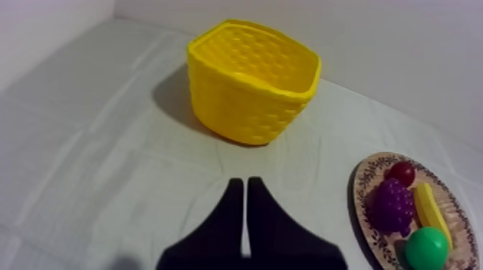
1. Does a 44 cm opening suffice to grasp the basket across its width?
yep
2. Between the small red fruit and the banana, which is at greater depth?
Checking the small red fruit against the banana, the farther from the camera turns out to be the small red fruit.
